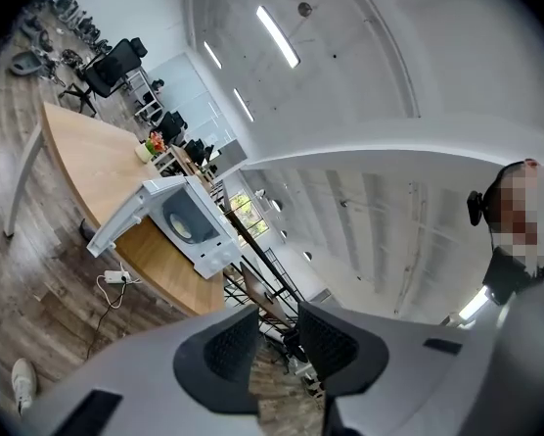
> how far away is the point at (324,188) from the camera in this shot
14.1 feet
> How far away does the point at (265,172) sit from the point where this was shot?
19.3 feet
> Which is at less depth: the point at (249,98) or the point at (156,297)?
The point at (156,297)
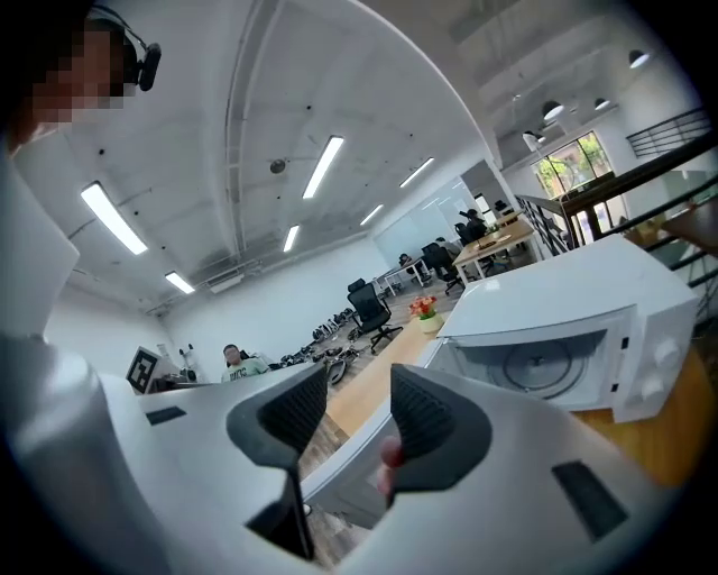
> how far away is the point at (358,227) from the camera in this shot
19.4 feet
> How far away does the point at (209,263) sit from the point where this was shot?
11.3 feet
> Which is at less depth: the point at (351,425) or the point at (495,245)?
The point at (351,425)
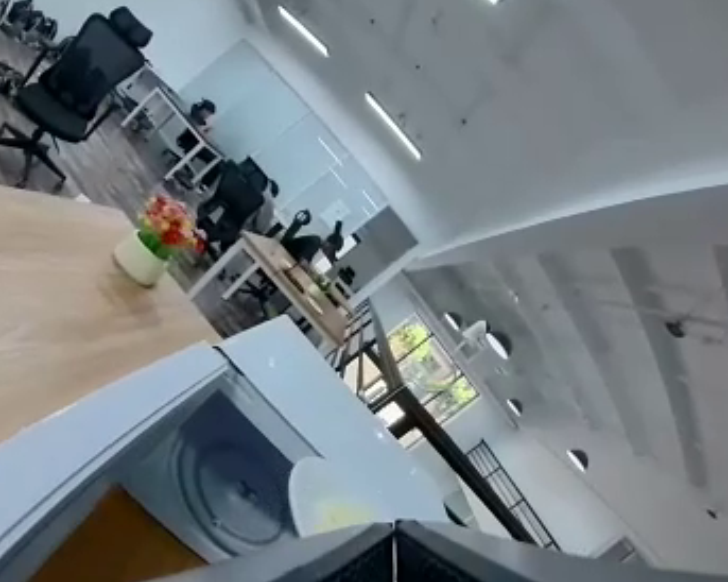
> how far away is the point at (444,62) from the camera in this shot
11.2 feet
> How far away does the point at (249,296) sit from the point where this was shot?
12.6 feet
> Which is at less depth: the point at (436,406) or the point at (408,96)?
The point at (408,96)
